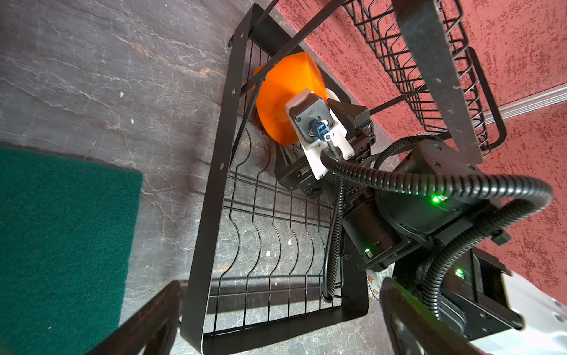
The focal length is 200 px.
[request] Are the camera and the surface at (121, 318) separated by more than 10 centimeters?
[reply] yep
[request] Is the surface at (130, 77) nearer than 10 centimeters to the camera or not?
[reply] nope
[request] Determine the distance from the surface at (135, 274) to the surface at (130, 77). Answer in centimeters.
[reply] 19.9 centimeters
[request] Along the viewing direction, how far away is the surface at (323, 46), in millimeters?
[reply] 554 millimeters
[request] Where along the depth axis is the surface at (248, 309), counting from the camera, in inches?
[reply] 10.3 inches
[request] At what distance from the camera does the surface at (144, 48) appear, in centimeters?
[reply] 24.4 centimeters
